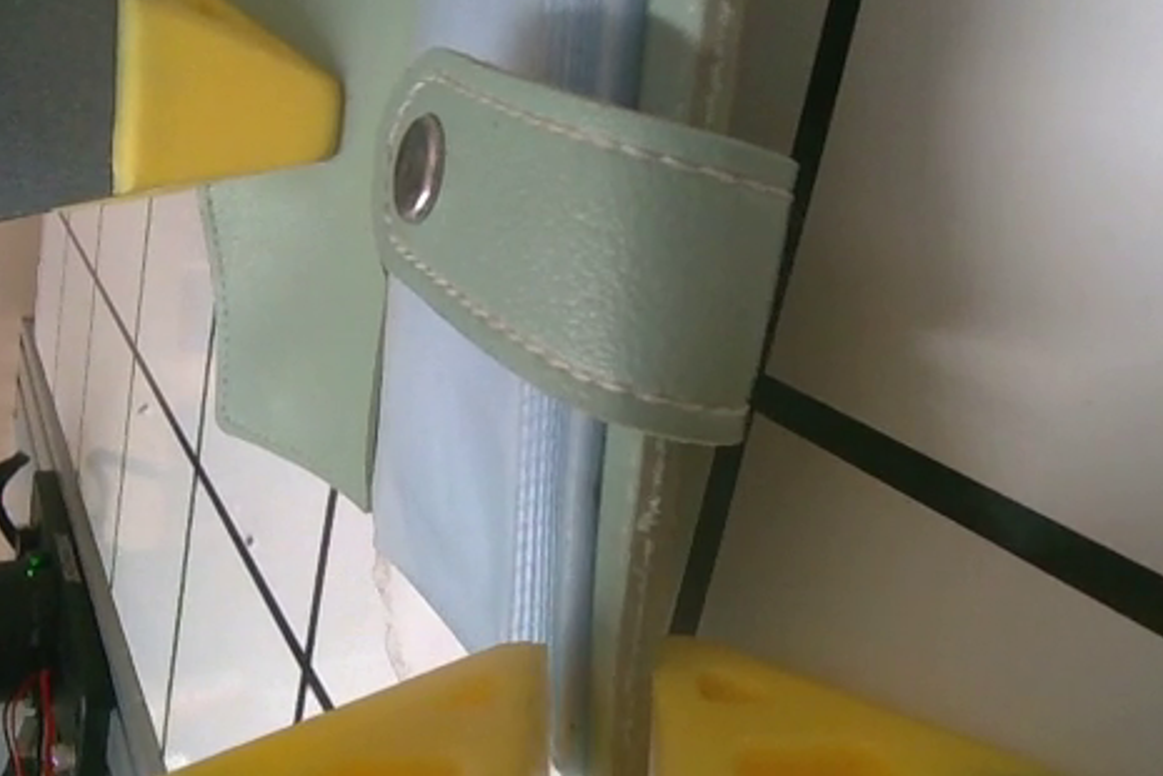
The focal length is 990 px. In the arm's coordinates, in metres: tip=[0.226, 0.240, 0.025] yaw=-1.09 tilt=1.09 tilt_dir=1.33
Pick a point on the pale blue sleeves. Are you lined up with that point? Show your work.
Pale blue sleeves: pixel (498, 439)
Going straight down, the gripper lands at: (596, 691)
Error right in the image ≈ -0.013 m
Error up in the image ≈ 0.024 m
Image right, in the arm's axes = (cos(yaw), sin(yaw)) = (cos(-1.09), sin(-1.09)) = (0.462, -0.887)
Image up, in the arm's axes = (-sin(yaw), cos(yaw)) = (0.887, 0.462)
Move = error right * image right + error up * image up = -0.013 * (0.462, -0.887) + 0.024 * (0.887, 0.462) = (0.015, 0.023) m
Target = tip + move = (0.226, 0.240) + (0.015, 0.023) = (0.241, 0.263) m
Length of the move = sqrt(0.015^2 + 0.023^2) = 0.027 m
Lined up (within 0.02 m)? 0.027 >= 0.02, so no
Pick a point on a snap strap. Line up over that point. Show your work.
Snap strap: pixel (576, 254)
Going straight down, the gripper lands at: (596, 691)
Error right in the image ≈ 0.021 m (as if seen from straight overhead; perspective puts the point's pixel left of the landing spot)
Error up in the image ≈ 0.036 m
Image right, in the arm's axes = (cos(yaw), sin(yaw)) = (cos(-1.09), sin(-1.09)) = (0.462, -0.887)
Image up, in the arm's axes = (-sin(yaw), cos(yaw)) = (0.887, 0.462)
Move = error right * image right + error up * image up = 0.021 * (0.462, -0.887) + 0.036 * (0.887, 0.462) = (0.042, -0.002) m
Target = tip + move = (0.226, 0.240) + (0.042, -0.002) = (0.268, 0.238) m
Length of the move = sqrt(0.042^2 + (-0.002)^2) = 0.042 m
Lined up before moving (within 0.02 m)? 0.042 >= 0.02, so no
